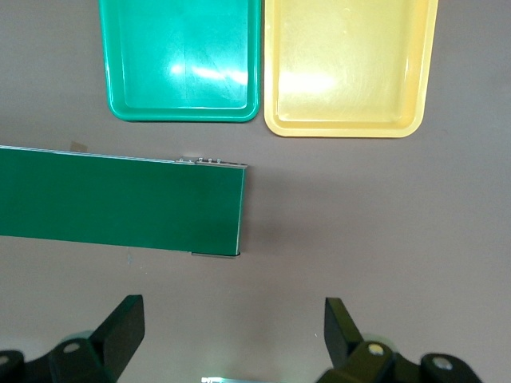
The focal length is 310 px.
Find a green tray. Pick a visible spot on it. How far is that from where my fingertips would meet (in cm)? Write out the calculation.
Where the fingertips would meet: at (237, 305), depth: about 16.4 cm
Green tray: at (184, 57), depth: about 51.3 cm
Forward = object depth - fingertip depth = 51.3 - 16.4 = 34.9 cm
Right of the fingertips: about -11.2 cm
Down from the fingertips: about -28.6 cm
Straight-line distance = sqrt(forward^2 + right^2 + down^2) = sqrt(34.9^2 + (-11.2)^2 + (-28.6)^2) = 46.5 cm
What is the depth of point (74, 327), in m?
0.639
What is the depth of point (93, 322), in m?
0.636
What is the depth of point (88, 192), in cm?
49.5
